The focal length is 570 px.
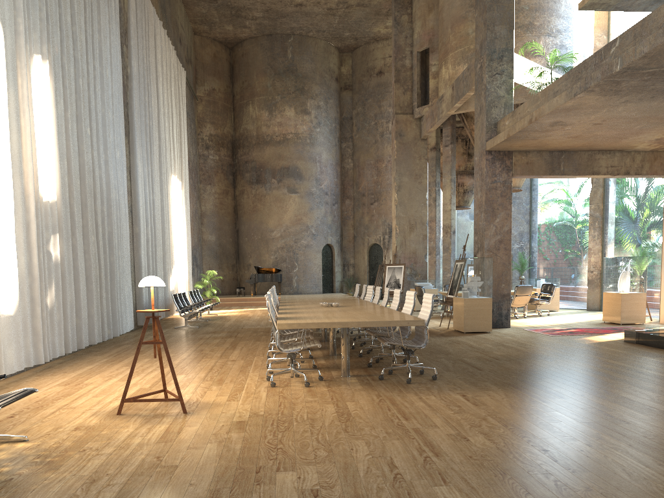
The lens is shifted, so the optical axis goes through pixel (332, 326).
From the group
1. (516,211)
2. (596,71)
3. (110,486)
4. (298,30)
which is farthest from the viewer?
(298,30)

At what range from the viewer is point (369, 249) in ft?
87.9

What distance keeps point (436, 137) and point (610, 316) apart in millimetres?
9720

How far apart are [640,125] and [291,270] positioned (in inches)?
666

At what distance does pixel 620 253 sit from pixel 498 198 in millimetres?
27786

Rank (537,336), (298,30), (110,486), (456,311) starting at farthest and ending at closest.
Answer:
(298,30), (456,311), (537,336), (110,486)

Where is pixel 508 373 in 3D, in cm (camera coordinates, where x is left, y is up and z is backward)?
(-220, -59, -713)

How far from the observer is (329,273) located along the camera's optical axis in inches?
1048

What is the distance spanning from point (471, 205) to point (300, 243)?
887 centimetres

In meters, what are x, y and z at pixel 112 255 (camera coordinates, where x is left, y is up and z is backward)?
(4.35, 1.40, -11.29)

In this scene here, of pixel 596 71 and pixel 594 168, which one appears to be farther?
pixel 594 168

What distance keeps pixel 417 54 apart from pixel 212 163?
10668 millimetres

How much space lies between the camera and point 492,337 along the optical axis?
35.9ft

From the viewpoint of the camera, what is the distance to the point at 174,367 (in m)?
7.95

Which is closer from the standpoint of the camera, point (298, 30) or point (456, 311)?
point (456, 311)

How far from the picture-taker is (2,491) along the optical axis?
344cm

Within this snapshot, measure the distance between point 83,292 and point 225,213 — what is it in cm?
1694

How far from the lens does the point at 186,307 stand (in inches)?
542

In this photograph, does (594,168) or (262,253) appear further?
(262,253)

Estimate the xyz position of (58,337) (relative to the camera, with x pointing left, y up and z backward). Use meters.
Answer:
(4.14, -0.17, -8.63)

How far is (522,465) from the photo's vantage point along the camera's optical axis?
3.75 m

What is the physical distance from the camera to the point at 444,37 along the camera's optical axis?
16.4m

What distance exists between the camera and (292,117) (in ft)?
81.7
